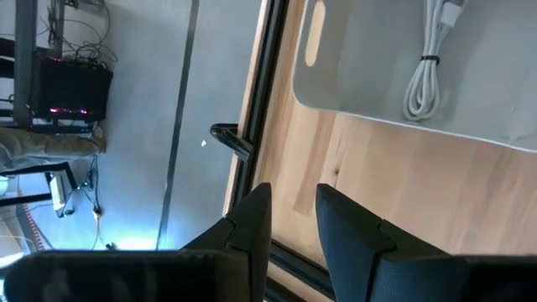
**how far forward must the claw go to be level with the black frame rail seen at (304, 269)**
About 16.1 cm

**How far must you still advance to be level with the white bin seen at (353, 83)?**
About 20.2 cm

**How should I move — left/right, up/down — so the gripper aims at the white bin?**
7.8 cm to the right, 2.7 cm up

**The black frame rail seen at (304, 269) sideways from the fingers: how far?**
3.1 cm to the right

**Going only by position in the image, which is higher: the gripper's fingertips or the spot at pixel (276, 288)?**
The gripper's fingertips

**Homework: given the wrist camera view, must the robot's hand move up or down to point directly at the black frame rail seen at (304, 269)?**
Down

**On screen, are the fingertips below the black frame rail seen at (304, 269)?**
No

